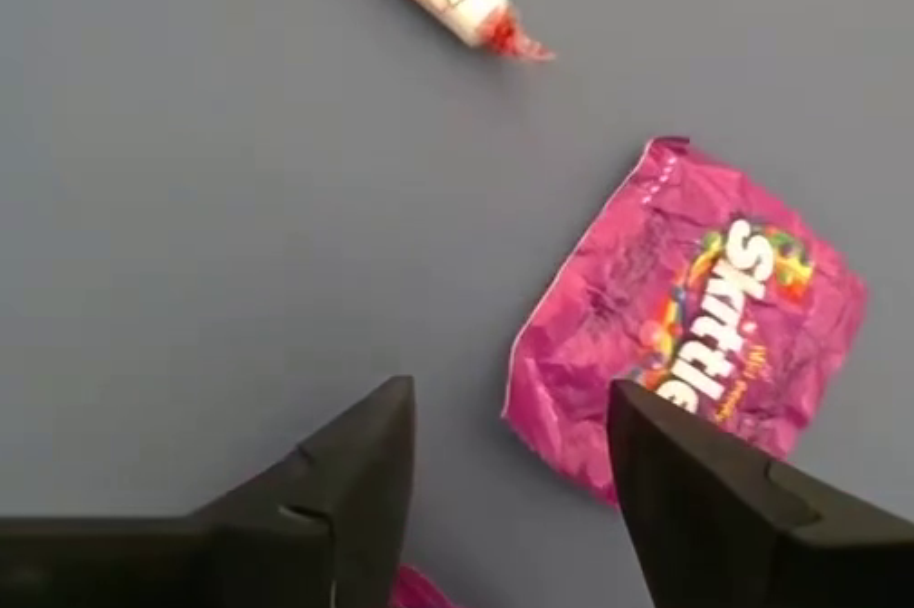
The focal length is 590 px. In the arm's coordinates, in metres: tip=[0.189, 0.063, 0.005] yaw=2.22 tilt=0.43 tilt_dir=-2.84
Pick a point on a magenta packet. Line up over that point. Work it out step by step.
Magenta packet: at (701, 304)
Where the gripper would land: (495, 385)
Error right in the picture: about 0.048 m
Error up in the picture: about 0.018 m
Picture right, in the arm's axes = (cos(yaw), sin(yaw)) = (cos(2.22), sin(2.22)) = (-0.605, 0.797)
Picture up, in the arm's axes = (-sin(yaw), cos(yaw)) = (-0.797, -0.605)
Move = error right * picture right + error up * picture up = 0.048 * (-0.605, 0.797) + 0.018 * (-0.797, -0.605) = (-0.043, 0.027) m
New position = tip + move = (0.189, 0.063) + (-0.043, 0.027) = (0.146, 0.090) m
Distance to move = sqrt((-0.043)^2 + 0.027^2) = 0.051 m
Lined up before the move (within 0.02 m)? 0.051 >= 0.02, so no
